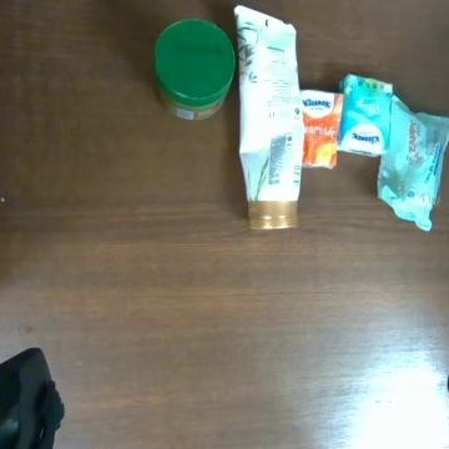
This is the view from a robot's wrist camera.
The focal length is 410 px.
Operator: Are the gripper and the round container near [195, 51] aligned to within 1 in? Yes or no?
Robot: no
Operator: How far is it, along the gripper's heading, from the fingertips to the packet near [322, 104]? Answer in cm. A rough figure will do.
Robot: approximately 35 cm
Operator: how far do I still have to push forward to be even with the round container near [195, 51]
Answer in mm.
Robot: approximately 286 mm
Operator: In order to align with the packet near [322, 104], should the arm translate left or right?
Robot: right
